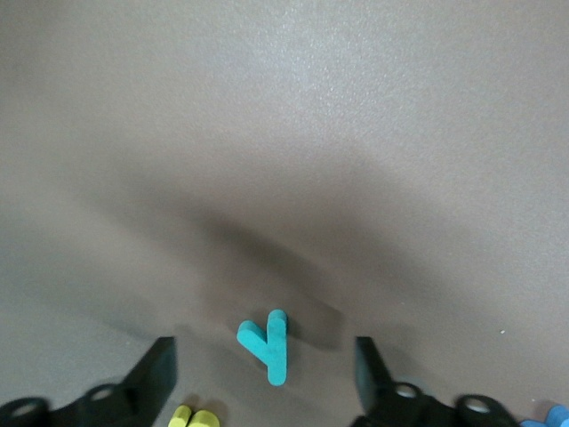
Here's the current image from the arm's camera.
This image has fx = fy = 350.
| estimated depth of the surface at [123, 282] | 158 mm |
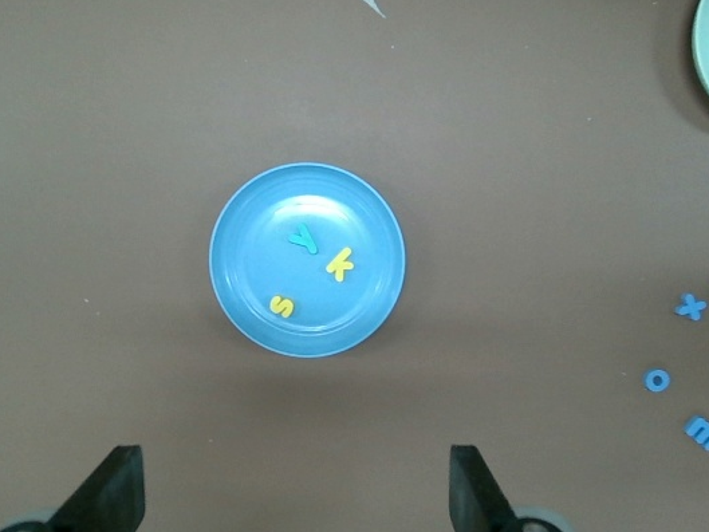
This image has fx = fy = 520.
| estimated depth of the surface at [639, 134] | 547 mm |
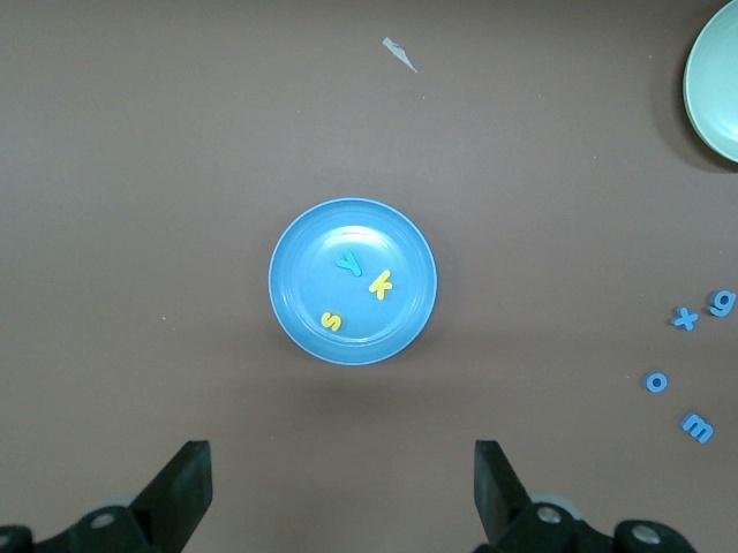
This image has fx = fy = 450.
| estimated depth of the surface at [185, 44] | 522 mm |
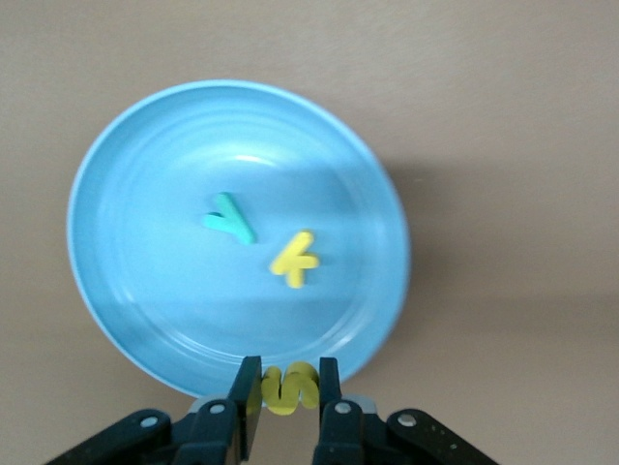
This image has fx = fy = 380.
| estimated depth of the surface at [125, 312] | 238 mm |
